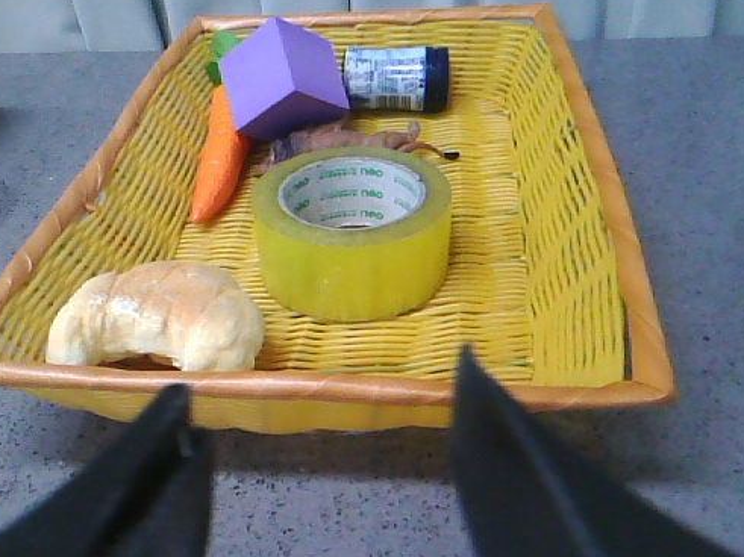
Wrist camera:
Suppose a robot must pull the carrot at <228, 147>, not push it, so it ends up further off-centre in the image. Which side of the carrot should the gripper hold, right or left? left
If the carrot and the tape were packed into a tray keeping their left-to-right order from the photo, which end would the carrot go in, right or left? left
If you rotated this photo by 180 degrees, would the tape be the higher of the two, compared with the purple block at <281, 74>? yes
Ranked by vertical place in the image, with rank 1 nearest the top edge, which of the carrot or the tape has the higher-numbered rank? the tape
